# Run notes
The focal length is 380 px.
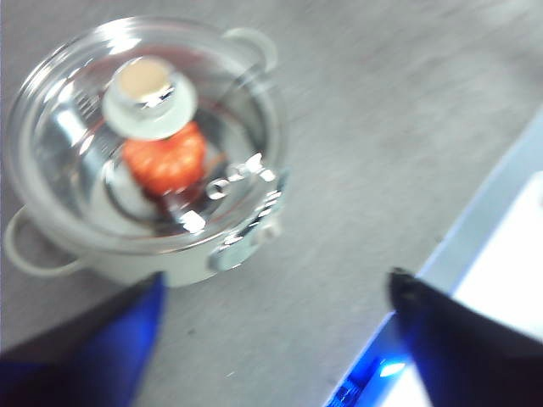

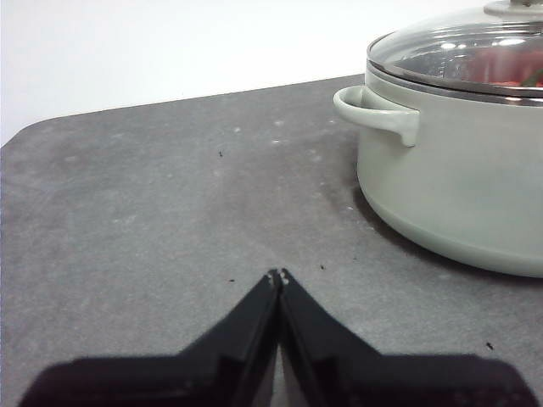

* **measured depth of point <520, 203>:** 22.6 centimeters.
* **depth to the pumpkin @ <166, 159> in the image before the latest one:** 38.6 centimeters.
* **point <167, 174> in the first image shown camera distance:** 39.1 centimeters.
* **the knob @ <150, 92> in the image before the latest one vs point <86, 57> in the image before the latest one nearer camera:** The knob @ <150, 92> in the image before the latest one.
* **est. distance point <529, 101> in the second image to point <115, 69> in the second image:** 65.6 centimeters.
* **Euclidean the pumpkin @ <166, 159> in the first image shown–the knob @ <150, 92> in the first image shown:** 10.0 centimeters.
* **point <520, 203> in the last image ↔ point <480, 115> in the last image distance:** 5.8 centimeters.
